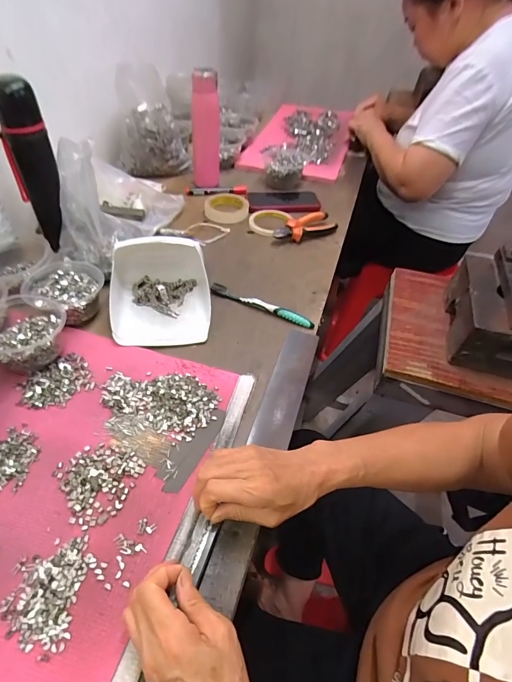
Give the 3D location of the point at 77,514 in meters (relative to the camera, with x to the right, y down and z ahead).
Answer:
(-0.186, 0.182, 0.335)

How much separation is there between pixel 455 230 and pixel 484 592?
3.431 feet

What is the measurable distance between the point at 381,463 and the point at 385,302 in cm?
47.7

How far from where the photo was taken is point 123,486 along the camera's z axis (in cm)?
36.3

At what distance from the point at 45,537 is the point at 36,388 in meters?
0.192

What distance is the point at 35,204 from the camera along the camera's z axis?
62.8cm

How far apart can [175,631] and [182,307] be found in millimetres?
453

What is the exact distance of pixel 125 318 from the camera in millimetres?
548

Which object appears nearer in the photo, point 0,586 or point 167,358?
point 0,586

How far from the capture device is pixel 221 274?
2.124 feet

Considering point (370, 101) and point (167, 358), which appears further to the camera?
point (370, 101)

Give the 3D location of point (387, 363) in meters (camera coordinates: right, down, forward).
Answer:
(0.205, 0.044, 0.603)

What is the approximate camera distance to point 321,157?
3.558ft

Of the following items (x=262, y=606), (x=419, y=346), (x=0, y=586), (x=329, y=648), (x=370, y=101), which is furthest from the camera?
(x=370, y=101)

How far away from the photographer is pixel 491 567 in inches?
10.88

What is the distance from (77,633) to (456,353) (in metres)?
0.612

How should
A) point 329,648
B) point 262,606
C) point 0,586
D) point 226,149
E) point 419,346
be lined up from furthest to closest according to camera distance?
1. point 226,149
2. point 262,606
3. point 419,346
4. point 329,648
5. point 0,586

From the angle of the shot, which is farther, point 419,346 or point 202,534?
point 419,346

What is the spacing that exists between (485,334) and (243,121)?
38.30 inches

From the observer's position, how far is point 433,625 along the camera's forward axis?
0.923 feet

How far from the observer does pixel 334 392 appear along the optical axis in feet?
3.631

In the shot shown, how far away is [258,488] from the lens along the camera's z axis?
0.997 ft

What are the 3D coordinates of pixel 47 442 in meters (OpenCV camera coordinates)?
(-0.249, 0.122, 0.390)
